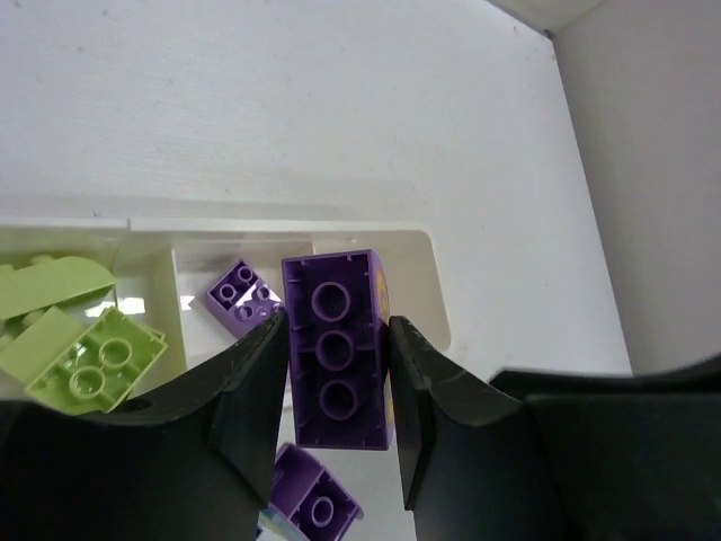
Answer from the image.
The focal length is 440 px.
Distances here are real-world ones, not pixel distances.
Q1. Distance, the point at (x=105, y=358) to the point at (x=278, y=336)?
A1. 11.6 cm

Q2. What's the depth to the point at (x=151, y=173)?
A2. 26.7 cm

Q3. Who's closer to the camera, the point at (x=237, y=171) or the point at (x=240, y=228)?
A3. the point at (x=240, y=228)

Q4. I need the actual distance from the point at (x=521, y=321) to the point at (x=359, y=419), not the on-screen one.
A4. 36.9 cm

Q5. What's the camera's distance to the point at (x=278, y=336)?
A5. 12.3 cm

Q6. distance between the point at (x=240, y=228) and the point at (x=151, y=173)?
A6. 8.5 cm

